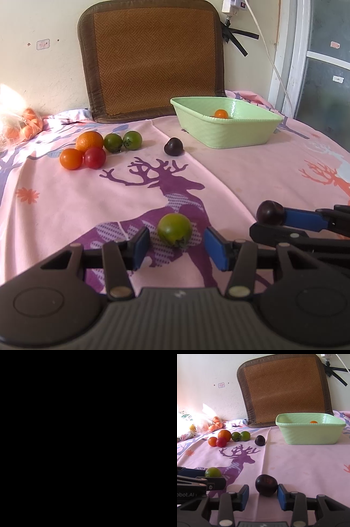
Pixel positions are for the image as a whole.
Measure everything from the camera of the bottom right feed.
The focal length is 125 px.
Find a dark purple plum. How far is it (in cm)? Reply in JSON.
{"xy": [266, 487], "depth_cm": 13.6}
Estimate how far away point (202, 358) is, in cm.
42.9
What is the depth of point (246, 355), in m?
0.417
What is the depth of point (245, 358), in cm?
42.5
